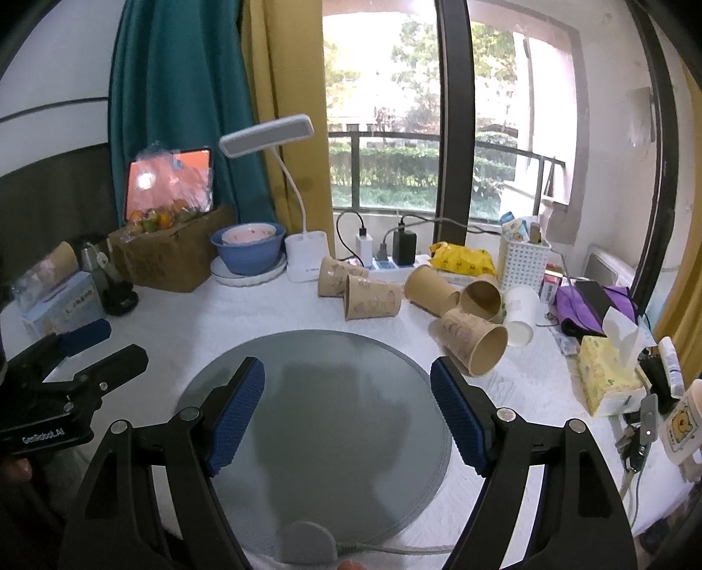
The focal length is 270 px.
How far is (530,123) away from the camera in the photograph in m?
1.466

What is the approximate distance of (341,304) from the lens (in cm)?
47.3

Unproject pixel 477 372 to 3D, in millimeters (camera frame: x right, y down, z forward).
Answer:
(168, 109, 309)

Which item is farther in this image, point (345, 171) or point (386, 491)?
point (345, 171)

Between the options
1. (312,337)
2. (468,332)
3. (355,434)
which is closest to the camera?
(355,434)

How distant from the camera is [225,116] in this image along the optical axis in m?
0.508

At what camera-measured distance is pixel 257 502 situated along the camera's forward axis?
17.7 centimetres

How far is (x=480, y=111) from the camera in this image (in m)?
1.529

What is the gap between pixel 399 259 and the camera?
1.804ft

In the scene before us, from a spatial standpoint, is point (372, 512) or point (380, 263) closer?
point (372, 512)

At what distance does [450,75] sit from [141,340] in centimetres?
82.0

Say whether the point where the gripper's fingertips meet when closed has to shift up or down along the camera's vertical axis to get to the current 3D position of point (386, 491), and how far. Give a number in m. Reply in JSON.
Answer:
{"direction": "down", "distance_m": 0.147}

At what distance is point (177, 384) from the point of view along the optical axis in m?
0.298

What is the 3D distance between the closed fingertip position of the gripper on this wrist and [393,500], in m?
0.167

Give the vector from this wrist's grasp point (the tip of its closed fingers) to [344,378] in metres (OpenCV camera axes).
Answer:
(-0.004, 0.075, 0.194)

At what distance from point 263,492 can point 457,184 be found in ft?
2.113

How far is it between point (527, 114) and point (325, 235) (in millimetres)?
2104

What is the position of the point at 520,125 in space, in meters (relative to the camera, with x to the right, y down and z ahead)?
(1.355, -1.274, 1.495)

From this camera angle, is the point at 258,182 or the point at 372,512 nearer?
the point at 372,512

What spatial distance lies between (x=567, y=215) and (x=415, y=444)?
226.8cm

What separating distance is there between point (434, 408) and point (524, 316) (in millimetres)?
191

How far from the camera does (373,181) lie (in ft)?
6.176

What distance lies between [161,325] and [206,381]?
0.621 feet

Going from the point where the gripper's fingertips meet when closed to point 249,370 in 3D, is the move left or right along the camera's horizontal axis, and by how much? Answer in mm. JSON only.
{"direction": "left", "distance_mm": 40}

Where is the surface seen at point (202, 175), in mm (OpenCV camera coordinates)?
(-352, -275, 549)

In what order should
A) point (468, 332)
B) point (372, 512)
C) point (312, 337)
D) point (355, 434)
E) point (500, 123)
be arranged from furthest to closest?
point (500, 123) → point (312, 337) → point (468, 332) → point (355, 434) → point (372, 512)

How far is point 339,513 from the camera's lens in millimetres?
173
